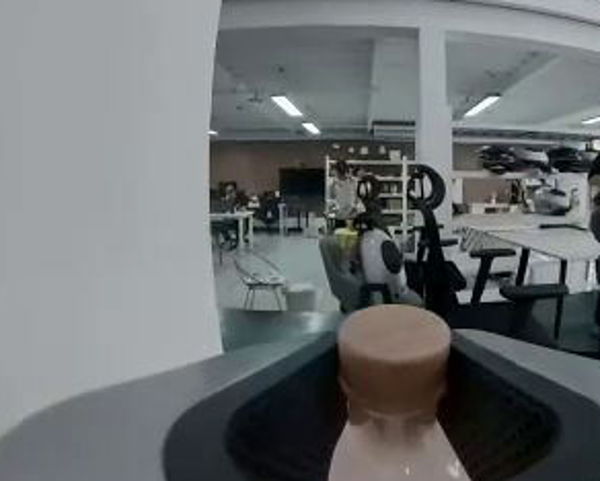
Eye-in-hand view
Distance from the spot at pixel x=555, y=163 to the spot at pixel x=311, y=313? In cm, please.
Close to 260.7 cm.
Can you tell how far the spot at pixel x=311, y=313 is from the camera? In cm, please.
275.2 cm or so.
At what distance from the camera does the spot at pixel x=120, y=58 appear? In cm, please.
36.7 cm or so.
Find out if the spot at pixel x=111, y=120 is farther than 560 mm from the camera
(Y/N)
N
